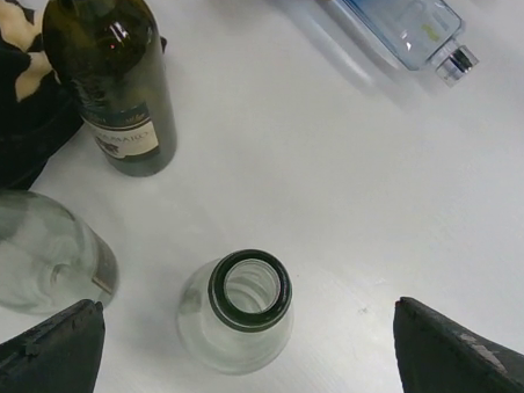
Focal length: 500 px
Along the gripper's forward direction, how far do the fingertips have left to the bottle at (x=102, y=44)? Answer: about 20.7 cm
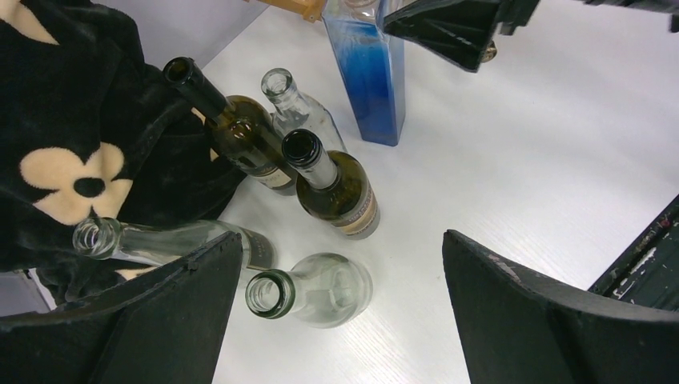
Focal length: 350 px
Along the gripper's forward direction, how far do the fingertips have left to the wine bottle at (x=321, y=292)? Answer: about 4.3 cm
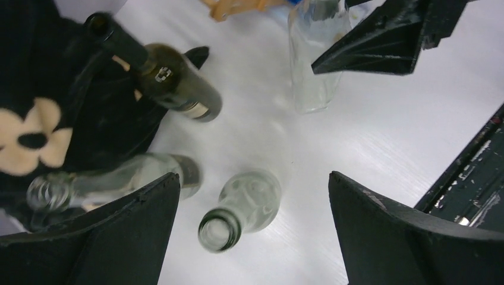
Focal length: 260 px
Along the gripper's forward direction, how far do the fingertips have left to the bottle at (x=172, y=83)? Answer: about 17.8 cm
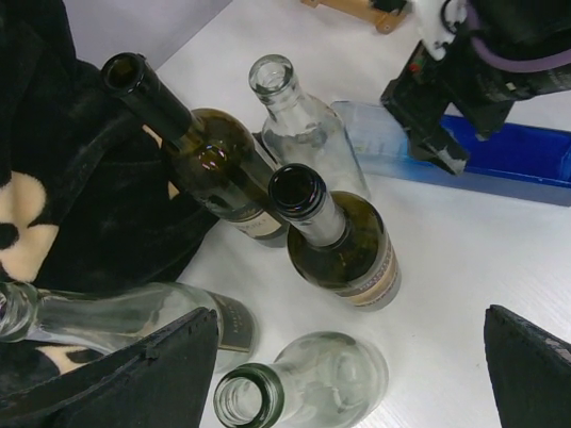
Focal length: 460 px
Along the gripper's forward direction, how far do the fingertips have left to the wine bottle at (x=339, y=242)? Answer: about 11.8 cm
